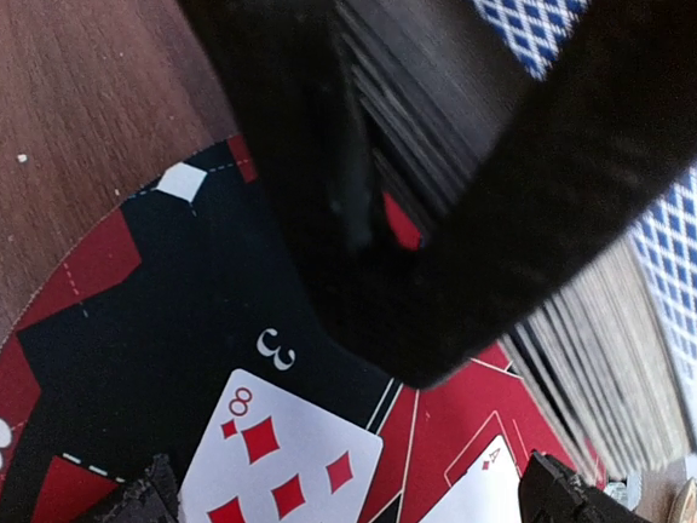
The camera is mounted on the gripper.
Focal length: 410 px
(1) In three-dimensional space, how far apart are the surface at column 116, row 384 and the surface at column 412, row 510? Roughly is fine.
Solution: 11 centimeters
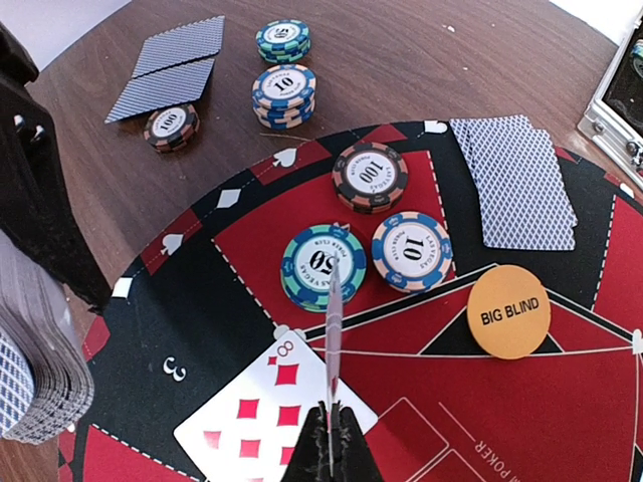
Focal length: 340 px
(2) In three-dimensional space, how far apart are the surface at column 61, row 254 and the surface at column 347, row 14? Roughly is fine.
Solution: 28 centimeters
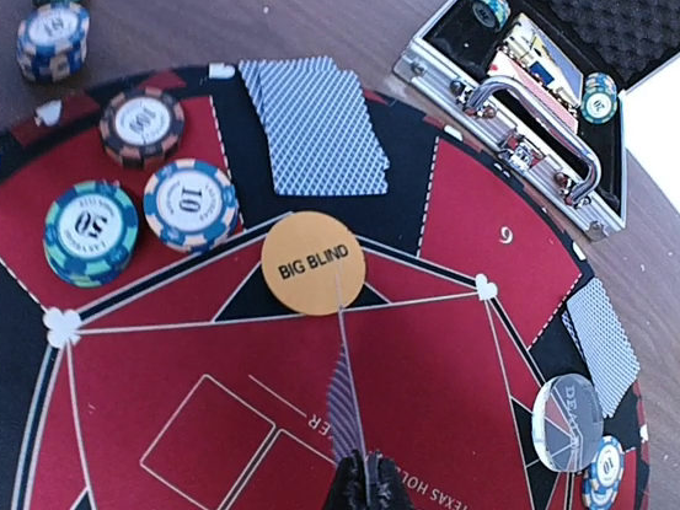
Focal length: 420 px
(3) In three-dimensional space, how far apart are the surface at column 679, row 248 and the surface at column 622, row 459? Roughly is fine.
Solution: 29 centimeters
